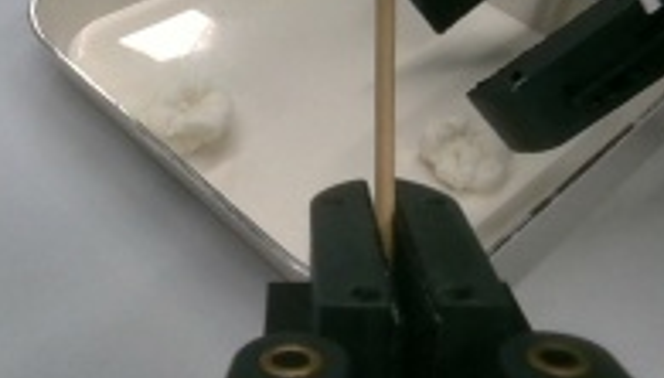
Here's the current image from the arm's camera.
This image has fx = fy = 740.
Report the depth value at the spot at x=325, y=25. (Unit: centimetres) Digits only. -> 24.3
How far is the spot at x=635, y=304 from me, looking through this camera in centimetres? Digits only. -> 18.4
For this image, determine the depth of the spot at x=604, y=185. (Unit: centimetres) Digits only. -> 21.2
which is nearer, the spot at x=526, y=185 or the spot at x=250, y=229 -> spot at x=250, y=229
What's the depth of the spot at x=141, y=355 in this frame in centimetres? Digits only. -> 15.6
